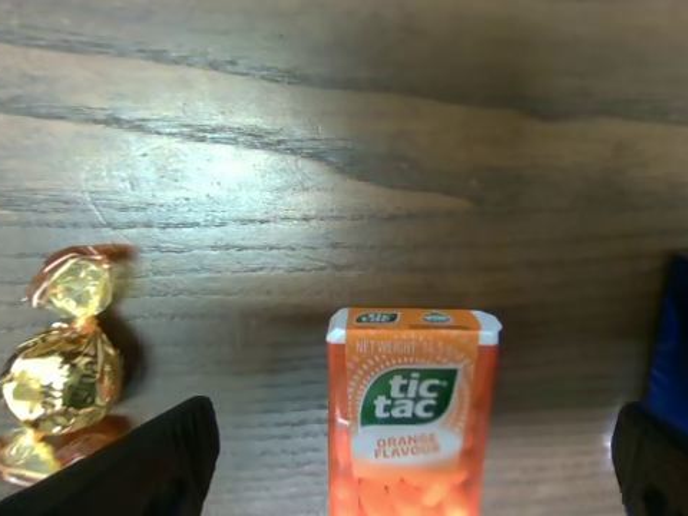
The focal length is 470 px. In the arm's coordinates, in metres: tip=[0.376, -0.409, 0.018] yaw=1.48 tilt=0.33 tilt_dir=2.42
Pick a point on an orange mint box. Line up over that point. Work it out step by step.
Orange mint box: at (416, 409)
Going straight down, the gripper lands at: (404, 420)
Offset right in the image ≈ 0.003 m
Offset up in the image ≈ 0.002 m
Image right, in the arm's axes = (cos(yaw), sin(yaw)) = (cos(1.48), sin(1.48)) = (0.091, 0.996)
Image up, in the arm's axes = (-sin(yaw), cos(yaw)) = (-0.996, 0.091)
Move = offset right × image right + offset up × image up = 0.003 × (0.091, 0.996) + 0.002 × (-0.996, 0.091) = (-0.002, 0.003) m
New position = tip + move = (0.376, -0.409) + (-0.002, 0.003) = (0.374, -0.406) m
Distance to move = √((-0.002)² + 0.003²) = 0.004 m
Lined up before moving (within 0.02 m)? 0.004 < 0.02, so yes
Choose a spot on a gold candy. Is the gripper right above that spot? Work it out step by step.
Gold candy: at (63, 364)
Going straight down, the gripper lands at: (404, 420)
Offset right in the image ≈ -0.073 m
Offset up in the image ≈ 0.011 m
Image right, in the arm's axes = (cos(yaw), sin(yaw)) = (cos(1.48), sin(1.48)) = (0.091, 0.996)
Image up, in the arm's axes = (-sin(yaw), cos(yaw)) = (-0.996, 0.091)
Move = offset right × image right + offset up × image up = -0.073 × (0.091, 0.996) + 0.011 × (-0.996, 0.091) = (-0.018, -0.072) m
New position = tip + move = (0.376, -0.409) + (-0.018, -0.072) = (0.358, -0.481) m
Distance to move = √((-0.018)² + (-0.072)²) = 0.074 m
Lined up (within 0.02 m)? 0.074 ≥ 0.02, so no
